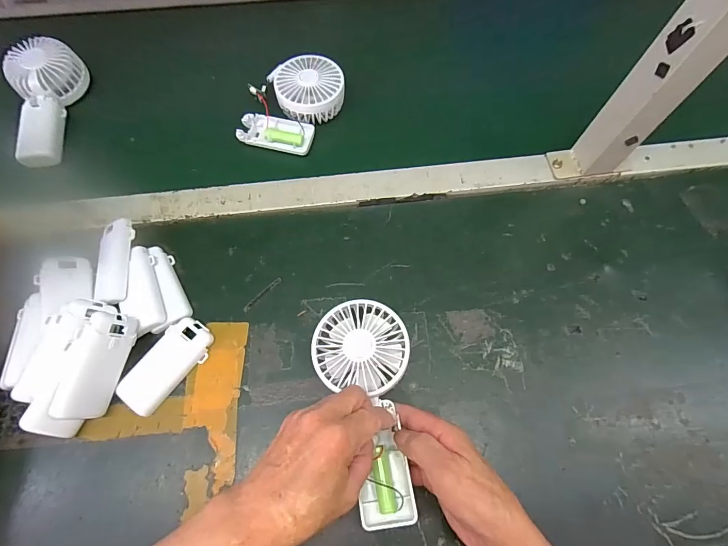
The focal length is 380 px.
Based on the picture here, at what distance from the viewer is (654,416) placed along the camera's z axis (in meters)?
0.359

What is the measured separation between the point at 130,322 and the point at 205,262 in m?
0.098

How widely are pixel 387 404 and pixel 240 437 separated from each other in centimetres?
14.1

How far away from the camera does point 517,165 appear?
0.467 m

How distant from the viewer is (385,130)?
70.7 cm

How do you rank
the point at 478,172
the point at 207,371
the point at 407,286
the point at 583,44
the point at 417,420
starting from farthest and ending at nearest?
the point at 583,44, the point at 478,172, the point at 407,286, the point at 207,371, the point at 417,420

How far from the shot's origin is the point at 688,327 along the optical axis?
1.302 ft

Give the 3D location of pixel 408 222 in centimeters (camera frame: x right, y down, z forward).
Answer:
(5.2, -5.9, 44.3)

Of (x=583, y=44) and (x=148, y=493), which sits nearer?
(x=148, y=493)

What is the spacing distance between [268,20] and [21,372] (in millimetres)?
581

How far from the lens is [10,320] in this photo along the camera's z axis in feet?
1.163

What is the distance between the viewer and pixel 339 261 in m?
0.424

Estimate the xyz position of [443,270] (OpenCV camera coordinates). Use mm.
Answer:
(89, -3, 421)

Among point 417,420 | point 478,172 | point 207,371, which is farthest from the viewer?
point 478,172

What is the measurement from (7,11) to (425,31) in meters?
0.636

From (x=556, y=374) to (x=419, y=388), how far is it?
0.448 ft

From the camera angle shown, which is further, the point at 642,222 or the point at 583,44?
the point at 583,44

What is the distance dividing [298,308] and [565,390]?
0.909 feet

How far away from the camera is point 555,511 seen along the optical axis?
32.8cm

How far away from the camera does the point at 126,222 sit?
39.5cm

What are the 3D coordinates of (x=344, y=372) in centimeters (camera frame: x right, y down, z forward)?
(-1.8, 8.7, 33.2)

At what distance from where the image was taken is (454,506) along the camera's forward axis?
10.46 inches

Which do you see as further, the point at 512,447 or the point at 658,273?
the point at 658,273
